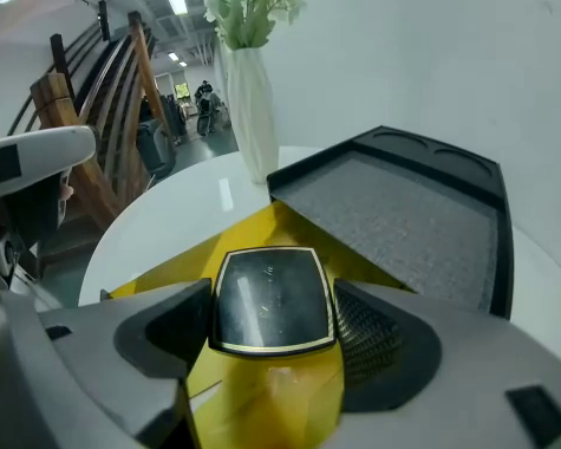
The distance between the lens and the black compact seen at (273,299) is 3.5 in.
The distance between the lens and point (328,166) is 8.2 in.
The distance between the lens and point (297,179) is 7.5 in.
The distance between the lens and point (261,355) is 2.9 in.
